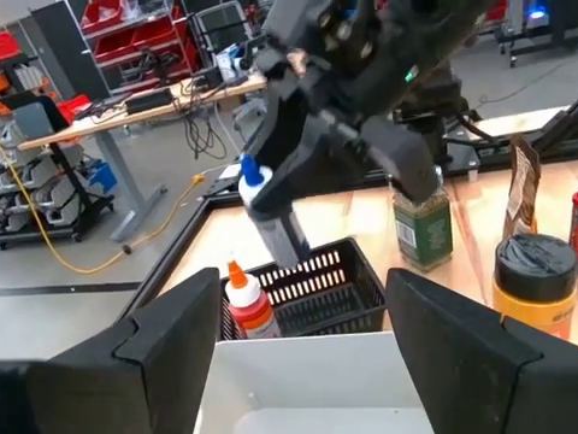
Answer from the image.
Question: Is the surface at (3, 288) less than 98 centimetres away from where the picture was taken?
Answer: Nope.

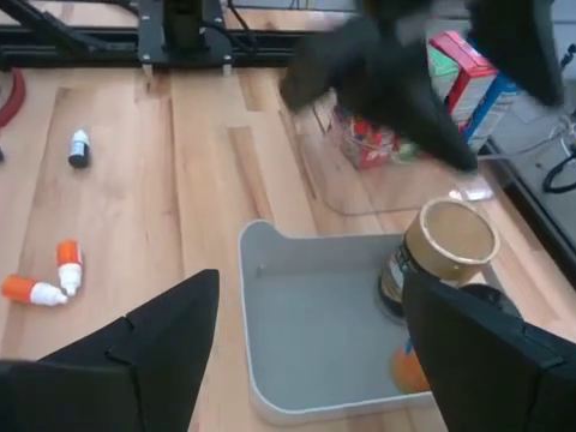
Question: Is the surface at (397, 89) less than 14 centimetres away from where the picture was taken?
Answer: Nope.

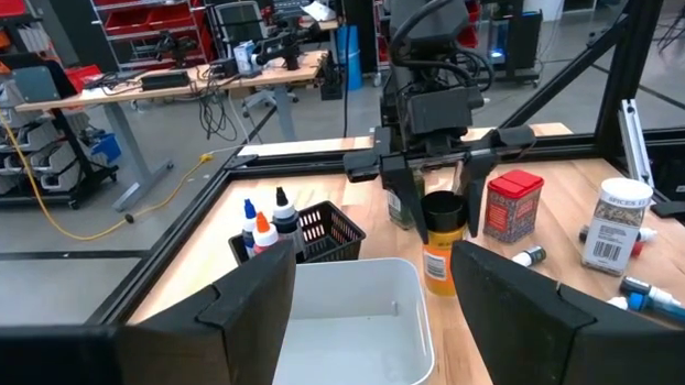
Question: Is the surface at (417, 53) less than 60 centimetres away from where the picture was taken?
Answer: Yep.

